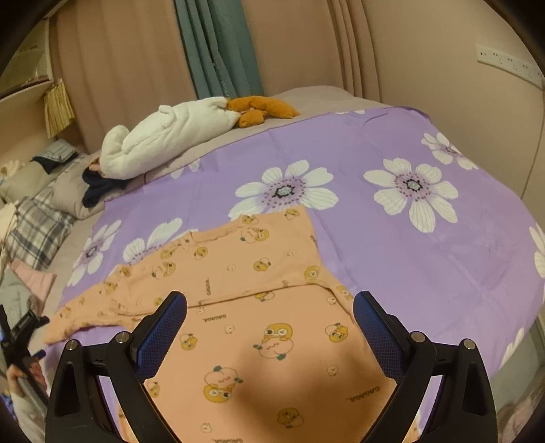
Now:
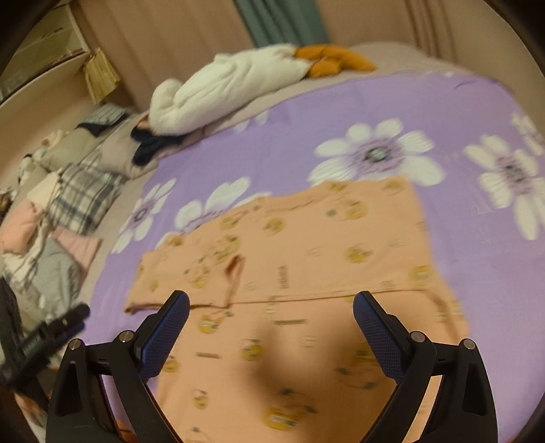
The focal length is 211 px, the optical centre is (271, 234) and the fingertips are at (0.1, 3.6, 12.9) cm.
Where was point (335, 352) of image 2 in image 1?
[250, 334]
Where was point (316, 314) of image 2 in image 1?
[233, 309]
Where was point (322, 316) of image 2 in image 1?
[237, 310]
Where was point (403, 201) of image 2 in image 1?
[297, 224]
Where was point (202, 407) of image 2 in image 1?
[156, 396]
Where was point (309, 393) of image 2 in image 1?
[235, 367]
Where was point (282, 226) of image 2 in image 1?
[206, 252]
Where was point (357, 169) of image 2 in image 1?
[266, 204]
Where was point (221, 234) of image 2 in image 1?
[161, 262]
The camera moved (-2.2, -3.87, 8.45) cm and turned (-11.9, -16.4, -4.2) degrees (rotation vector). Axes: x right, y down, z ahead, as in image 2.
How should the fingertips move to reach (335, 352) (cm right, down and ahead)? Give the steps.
In image 1: (250, 334)
Lens distortion: too large to triangulate
Estimated depth ≈ 16.4 cm
Right of the camera ≈ 5.8 cm
Down from the camera ≈ 10.8 cm
From the fingertips = (right, down, depth) − fingertips = (5.8, 10.8, 16.4) − (0.1, 3.6, 12.9) = (5.7, 7.2, 3.5) cm
Would closing now pinch that exact spot? no
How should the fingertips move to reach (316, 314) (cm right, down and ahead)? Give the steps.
In image 1: (233, 309)
Lens distortion: small
Corrected for the turn = (233, 309) rotated by (11.9, 16.4, 4.2) degrees = (291, 261)
Disparity in y = 261 − 314 = -53 px
Pixels from centre = 261 − 234 = 27 px
Depth = (focal length × move down − pixels from centre × move ahead) / disparity = (211 × (-3.87) − 27 × 8.45) / (-53) = (-816.57 − 228.15) / (-53) = -1044.72 / (-53) = 19.7 cm
Right of the camera ≈ 4.5 cm
Down from the camera ≈ 7.9 cm
From the fingertips = (right, down, depth) − fingertips = (4.5, 7.9, 19.7) − (0.1, 3.6, 12.9) = (4.4, 4.3, 6.8) cm
Would closing now pinch that exact spot? no
